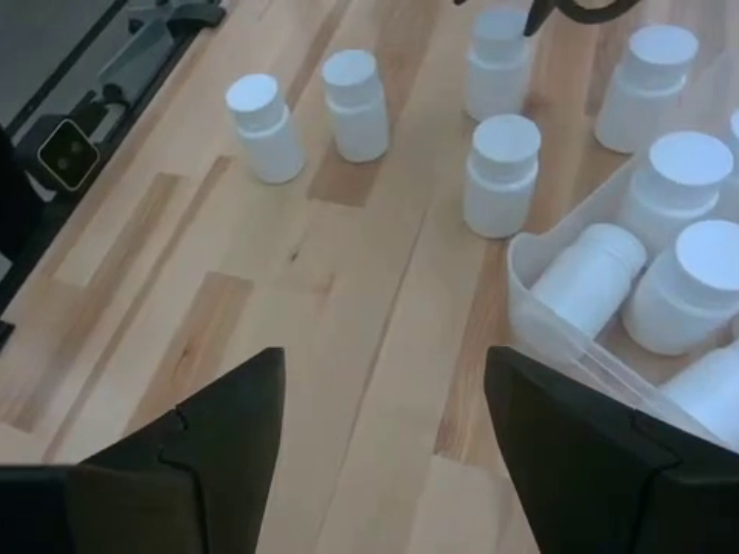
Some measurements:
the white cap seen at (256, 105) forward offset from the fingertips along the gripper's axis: 0.243 m
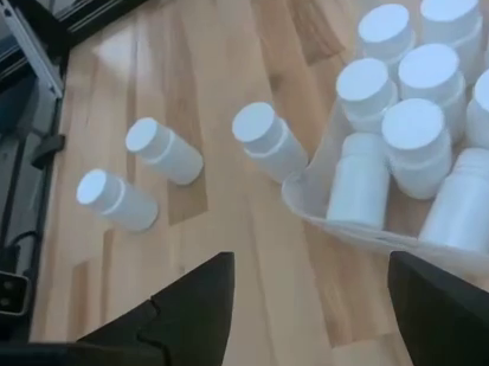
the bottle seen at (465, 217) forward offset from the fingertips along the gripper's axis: 0.111 m
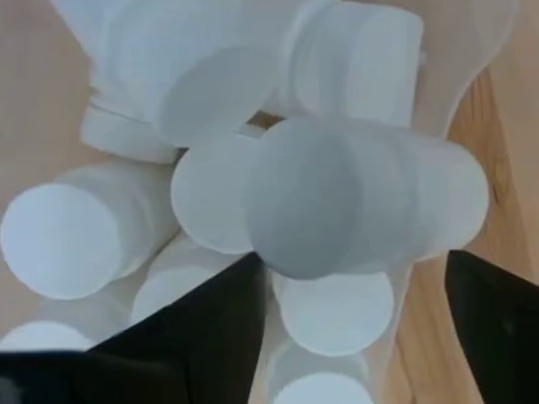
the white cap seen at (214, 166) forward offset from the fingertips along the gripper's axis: 0.024 m
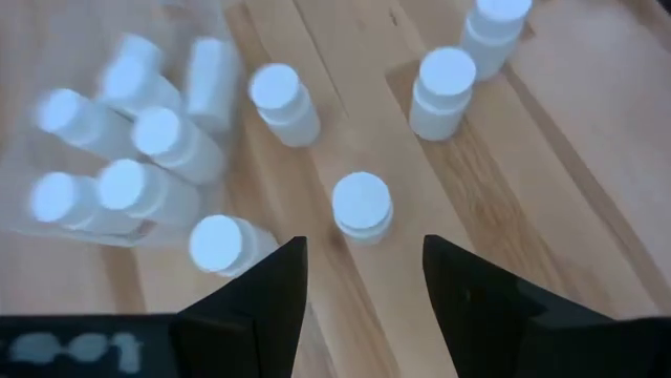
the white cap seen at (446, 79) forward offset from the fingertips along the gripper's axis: 0.132 m
